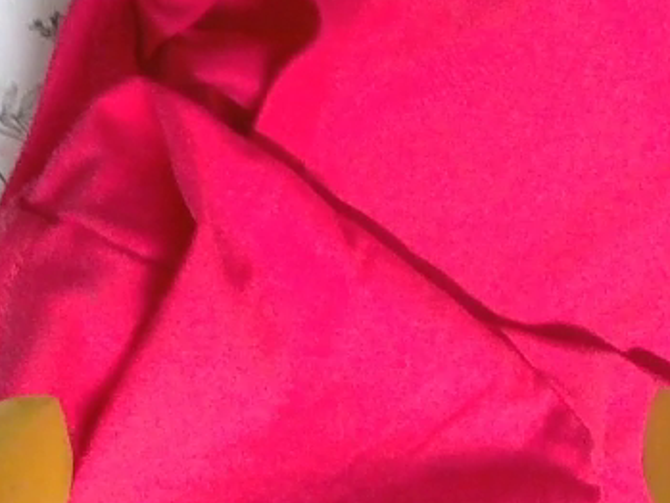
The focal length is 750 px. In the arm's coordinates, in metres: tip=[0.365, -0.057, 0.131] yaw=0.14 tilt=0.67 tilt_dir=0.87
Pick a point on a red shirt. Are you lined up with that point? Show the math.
Red shirt: at (452, 171)
Going straight down, the gripper lands at: (169, 307)
Error right in the picture ≈ 0.100 m
Error up in the picture ≈ 0.024 m
Picture right, in the arm's axes = (cos(yaw), sin(yaw)) = (cos(0.14), sin(0.14)) = (0.990, 0.140)
Picture up, in the arm's axes = (-sin(yaw), cos(yaw)) = (-0.140, 0.990)
Move = error right · picture right + error up · picture up = 0.100 · (0.990, 0.140) + 0.024 · (-0.140, 0.990) = (0.096, 0.038) m
Goal = tip + move = (0.365, -0.057) + (0.096, 0.038) = (0.461, -0.019) m
Distance to move = √(0.096² + 0.038²) = 0.103 m
Lined up (within 0.02 m)? 0.103 ≥ 0.02, so no
